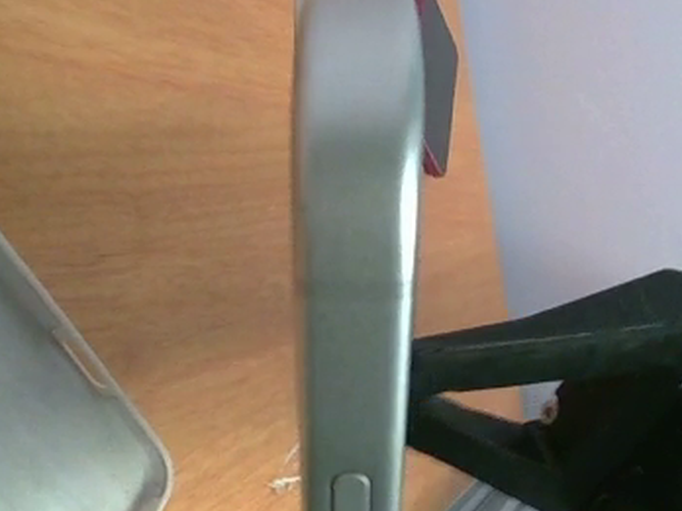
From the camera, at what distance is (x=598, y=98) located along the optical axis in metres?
0.664

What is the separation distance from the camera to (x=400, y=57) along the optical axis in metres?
0.047

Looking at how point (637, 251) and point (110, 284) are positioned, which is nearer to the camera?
point (110, 284)

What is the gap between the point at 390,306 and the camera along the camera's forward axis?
4.9 centimetres

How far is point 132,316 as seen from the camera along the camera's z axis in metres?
0.264

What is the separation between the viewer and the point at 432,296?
520 millimetres

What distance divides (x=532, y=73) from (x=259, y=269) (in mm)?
435

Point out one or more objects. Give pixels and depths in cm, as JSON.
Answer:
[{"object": "wooden worktop", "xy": [136, 75], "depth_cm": 28.7}]

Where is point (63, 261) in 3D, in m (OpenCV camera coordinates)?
(-0.087, 0.002, 0.241)

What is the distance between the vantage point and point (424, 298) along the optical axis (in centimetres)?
50.5

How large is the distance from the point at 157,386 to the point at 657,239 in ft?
1.670

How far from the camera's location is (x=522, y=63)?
68.8 cm

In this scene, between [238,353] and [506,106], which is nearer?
[238,353]

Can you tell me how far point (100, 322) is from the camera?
0.825 feet

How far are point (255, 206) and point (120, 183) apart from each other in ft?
0.276

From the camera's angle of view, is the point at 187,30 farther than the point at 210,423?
Yes

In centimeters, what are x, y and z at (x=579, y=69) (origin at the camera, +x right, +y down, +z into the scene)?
(20.5, -16.0, 66.9)

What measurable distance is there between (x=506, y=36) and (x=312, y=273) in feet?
2.262
